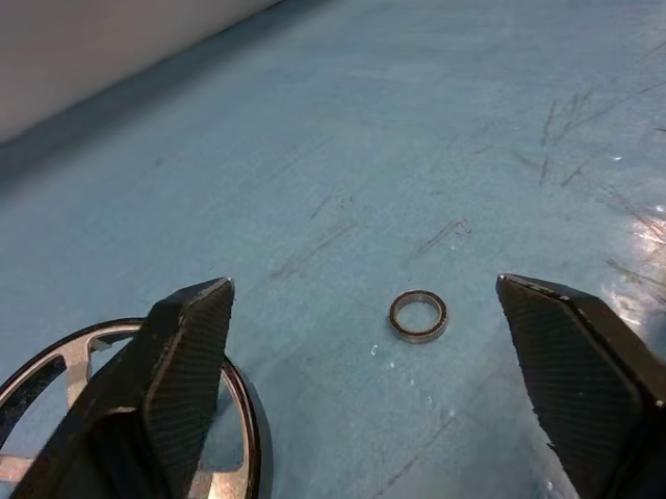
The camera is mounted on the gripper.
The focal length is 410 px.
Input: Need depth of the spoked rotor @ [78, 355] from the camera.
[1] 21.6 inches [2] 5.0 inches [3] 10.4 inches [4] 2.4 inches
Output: 2
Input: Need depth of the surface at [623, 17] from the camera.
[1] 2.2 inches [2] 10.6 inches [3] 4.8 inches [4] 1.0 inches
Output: 2
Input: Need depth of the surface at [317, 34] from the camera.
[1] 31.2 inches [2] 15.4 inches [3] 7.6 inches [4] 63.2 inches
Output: 2
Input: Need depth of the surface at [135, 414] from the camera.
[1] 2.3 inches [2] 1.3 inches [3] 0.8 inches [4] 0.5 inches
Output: 1
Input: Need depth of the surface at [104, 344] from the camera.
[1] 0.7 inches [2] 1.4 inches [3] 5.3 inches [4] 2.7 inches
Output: 3
